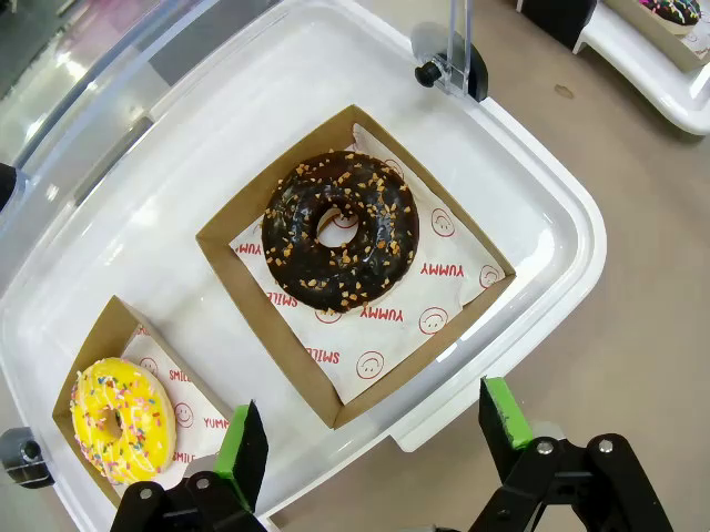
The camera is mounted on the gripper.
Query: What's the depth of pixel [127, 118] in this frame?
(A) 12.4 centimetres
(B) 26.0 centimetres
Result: (B) 26.0 centimetres
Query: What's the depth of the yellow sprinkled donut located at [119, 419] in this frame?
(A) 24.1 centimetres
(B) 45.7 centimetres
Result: (A) 24.1 centimetres
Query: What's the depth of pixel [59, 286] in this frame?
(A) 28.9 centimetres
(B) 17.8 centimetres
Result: (A) 28.9 centimetres
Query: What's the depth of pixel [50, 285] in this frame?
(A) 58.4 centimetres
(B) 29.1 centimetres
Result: (B) 29.1 centimetres
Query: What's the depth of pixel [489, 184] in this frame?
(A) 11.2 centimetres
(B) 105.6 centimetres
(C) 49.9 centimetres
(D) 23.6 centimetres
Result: (D) 23.6 centimetres
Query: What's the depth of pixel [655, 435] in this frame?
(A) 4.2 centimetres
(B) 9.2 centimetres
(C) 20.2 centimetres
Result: (C) 20.2 centimetres
